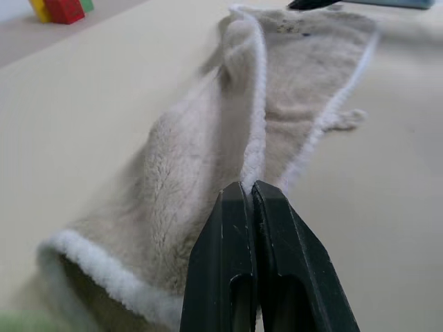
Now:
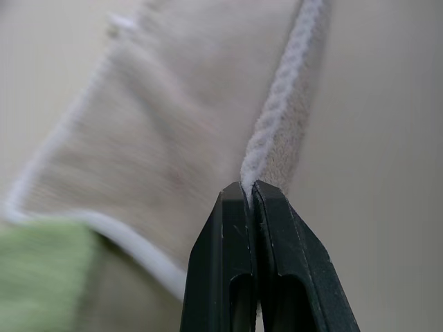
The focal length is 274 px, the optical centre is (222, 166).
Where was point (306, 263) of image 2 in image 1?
on the gripper
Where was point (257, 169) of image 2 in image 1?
moved
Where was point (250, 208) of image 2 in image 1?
on the gripper
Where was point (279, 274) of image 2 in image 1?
on the gripper
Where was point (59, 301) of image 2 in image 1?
out of view
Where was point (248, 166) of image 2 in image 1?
moved
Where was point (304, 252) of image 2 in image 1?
on the gripper
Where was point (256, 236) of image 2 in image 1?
on the gripper
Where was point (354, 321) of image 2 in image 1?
on the gripper
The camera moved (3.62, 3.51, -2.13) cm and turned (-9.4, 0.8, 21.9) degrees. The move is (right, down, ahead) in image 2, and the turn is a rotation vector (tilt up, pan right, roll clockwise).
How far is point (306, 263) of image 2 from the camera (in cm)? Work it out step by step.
Same point in image 1: it moves with the camera, so can't triangulate
Depth ≈ 6.0 cm
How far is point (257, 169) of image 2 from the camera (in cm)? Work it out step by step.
Same point in image 1: it moved, so can't triangulate
Depth ≈ 9.8 cm
